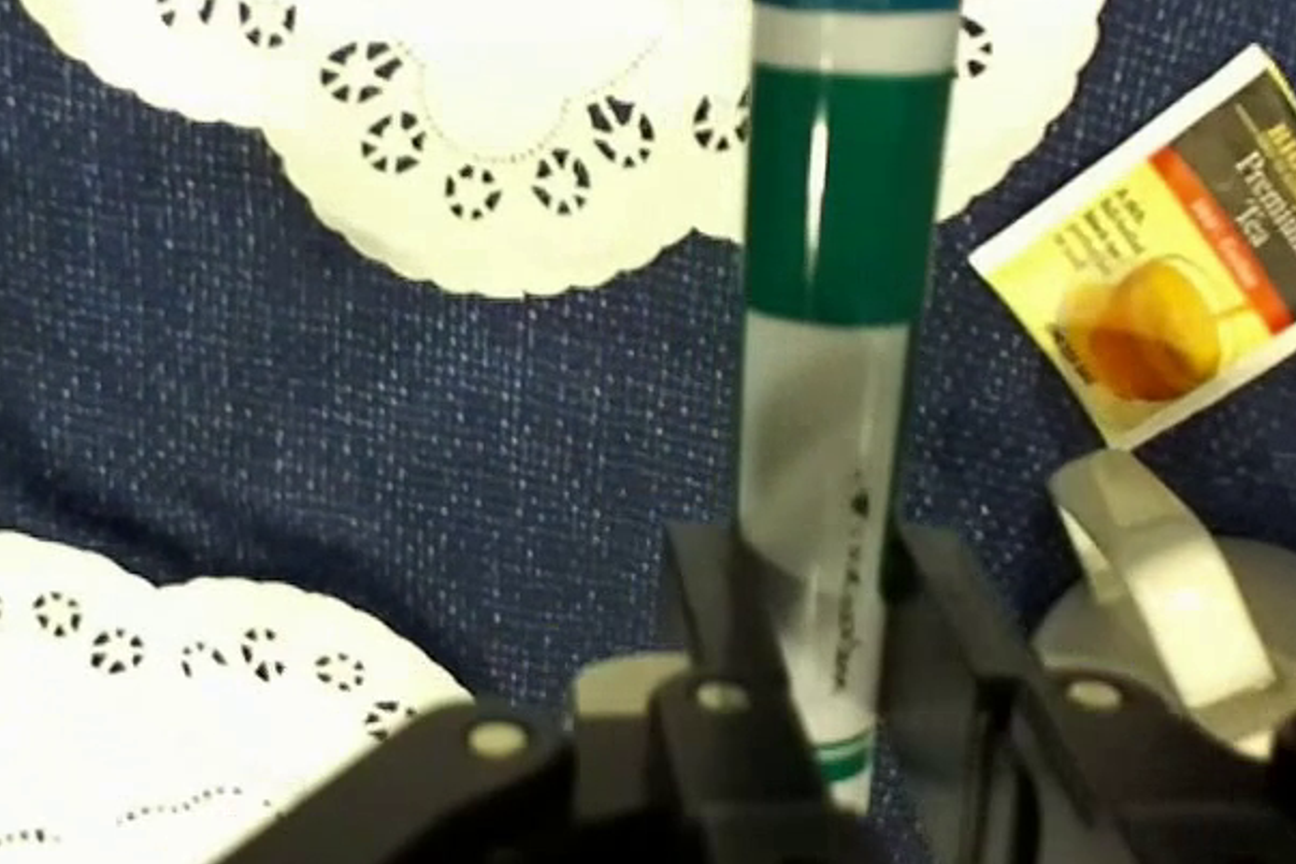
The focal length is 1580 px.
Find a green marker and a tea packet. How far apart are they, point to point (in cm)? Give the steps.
Green marker: pixel (832, 370), depth ≈ 15.3 cm
Tea packet: pixel (1178, 250), depth ≈ 31.0 cm
Gap in the image plane ≈ 10.4 cm
Depth gap = 31.0 - 15.3 = 15.7 cm
Distance = sqrt(gap in the image plane^2 + depth gap^2) = sqrt(10.4^2 + 15.7^2) = 18.8 cm
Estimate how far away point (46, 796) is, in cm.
37.0
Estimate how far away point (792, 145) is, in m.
0.147
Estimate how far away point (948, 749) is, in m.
0.140
